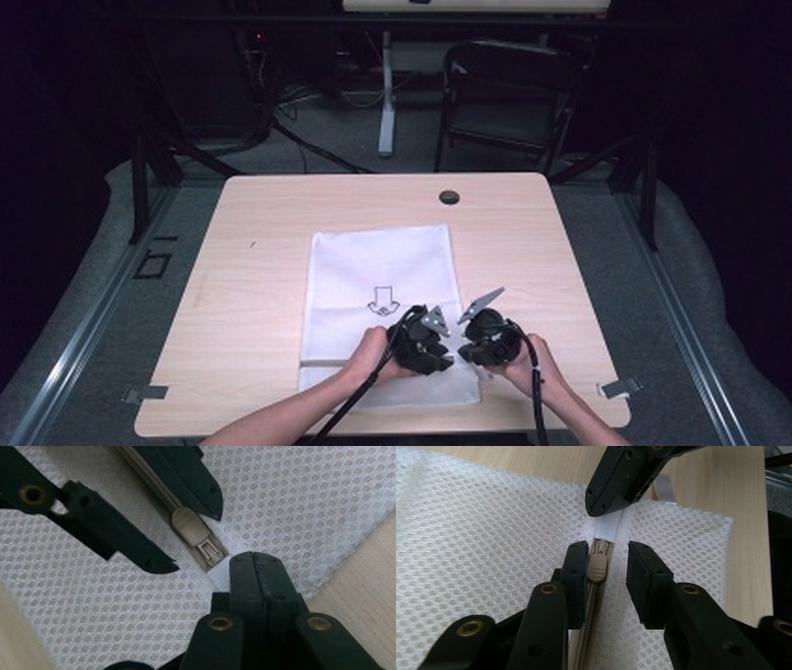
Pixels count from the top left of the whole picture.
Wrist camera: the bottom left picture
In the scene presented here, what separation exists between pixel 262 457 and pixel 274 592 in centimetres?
7.3

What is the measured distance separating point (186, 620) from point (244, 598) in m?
0.06

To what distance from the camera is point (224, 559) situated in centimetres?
12.1

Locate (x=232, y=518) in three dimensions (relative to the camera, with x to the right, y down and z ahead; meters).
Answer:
(0.015, -0.016, 0.123)

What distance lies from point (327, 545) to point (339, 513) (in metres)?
0.01

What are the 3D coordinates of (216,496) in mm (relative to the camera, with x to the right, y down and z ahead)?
(7, -23, 112)

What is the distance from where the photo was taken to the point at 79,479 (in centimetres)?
13.9

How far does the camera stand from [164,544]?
12.7cm

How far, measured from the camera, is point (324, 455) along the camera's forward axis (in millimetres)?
119

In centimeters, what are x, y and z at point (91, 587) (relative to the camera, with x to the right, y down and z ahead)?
(-4.6, 1.3, 13.3)

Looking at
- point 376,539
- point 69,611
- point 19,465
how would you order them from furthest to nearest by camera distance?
point 69,611
point 376,539
point 19,465

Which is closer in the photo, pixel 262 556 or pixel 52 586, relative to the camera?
pixel 262 556

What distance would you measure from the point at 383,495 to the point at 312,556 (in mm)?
38

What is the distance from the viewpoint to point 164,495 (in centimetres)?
12.9

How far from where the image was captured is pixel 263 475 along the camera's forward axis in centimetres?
12.3

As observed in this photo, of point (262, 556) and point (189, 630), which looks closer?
point (262, 556)

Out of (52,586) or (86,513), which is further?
(52,586)

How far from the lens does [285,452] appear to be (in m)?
0.12

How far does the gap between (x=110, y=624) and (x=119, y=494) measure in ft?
0.18

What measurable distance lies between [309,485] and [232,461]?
0.03 meters

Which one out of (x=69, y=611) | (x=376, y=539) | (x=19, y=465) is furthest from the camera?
(x=69, y=611)

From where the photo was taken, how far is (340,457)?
11.8 centimetres

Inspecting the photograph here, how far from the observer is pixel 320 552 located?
11.5cm
